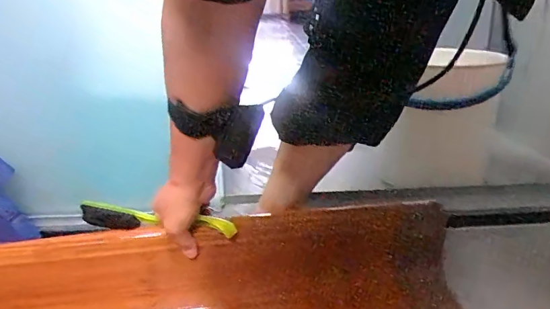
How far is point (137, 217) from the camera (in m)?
0.576
